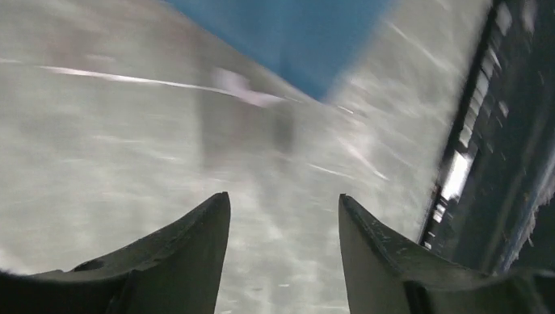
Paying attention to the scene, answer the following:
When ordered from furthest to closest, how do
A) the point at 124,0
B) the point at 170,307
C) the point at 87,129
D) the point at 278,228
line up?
1. the point at 278,228
2. the point at 87,129
3. the point at 124,0
4. the point at 170,307

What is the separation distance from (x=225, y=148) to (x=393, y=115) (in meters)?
0.10

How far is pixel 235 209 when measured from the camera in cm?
21.3

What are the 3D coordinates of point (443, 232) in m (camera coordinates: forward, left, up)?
(0.226, -0.112, -0.051)

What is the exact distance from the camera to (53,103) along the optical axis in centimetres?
18.6

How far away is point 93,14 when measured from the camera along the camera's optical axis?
173 millimetres

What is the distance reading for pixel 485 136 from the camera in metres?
0.20

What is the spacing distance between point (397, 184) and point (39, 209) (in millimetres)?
212

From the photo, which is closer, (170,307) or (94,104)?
(170,307)

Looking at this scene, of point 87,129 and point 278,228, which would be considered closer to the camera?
point 87,129

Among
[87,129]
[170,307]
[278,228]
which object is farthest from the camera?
[278,228]

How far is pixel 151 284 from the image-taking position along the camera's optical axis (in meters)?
0.07

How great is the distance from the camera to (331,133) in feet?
0.66

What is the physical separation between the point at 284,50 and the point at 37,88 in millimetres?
127

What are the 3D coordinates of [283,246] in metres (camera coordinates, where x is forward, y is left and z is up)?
(0.224, -0.004, -0.058)

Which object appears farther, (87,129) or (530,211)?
(530,211)

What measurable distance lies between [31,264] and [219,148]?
0.448 feet

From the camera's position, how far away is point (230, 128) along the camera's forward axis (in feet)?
0.64

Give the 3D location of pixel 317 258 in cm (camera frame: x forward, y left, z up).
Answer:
(22.9, -2.6, -6.7)

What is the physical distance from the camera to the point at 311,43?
0.18 meters

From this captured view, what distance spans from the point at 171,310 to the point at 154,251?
0.01 meters

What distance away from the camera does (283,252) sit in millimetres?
225

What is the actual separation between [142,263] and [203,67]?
127 mm
